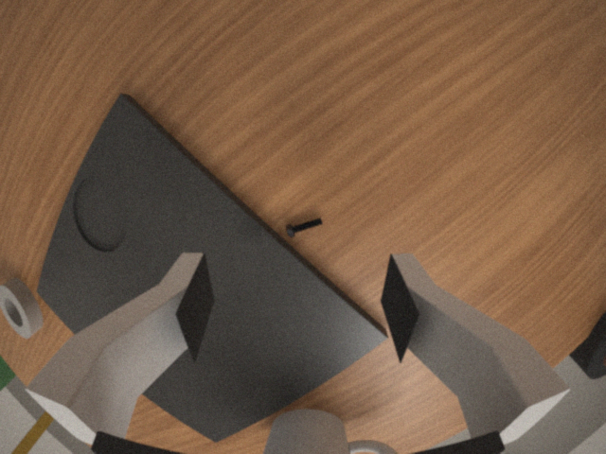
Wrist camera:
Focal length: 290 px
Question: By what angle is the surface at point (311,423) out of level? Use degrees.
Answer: around 83°

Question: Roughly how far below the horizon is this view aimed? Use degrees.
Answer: around 73°

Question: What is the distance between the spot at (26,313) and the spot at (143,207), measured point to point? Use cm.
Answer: around 18.7 cm

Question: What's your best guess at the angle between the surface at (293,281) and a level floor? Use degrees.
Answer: around 0°

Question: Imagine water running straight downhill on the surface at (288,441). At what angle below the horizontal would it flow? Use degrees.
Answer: around 84°

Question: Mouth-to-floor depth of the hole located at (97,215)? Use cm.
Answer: around 0.3 cm

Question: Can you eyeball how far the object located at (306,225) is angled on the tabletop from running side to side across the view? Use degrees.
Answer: around 19°

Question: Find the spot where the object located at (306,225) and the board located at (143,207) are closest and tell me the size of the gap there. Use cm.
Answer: around 0.4 cm

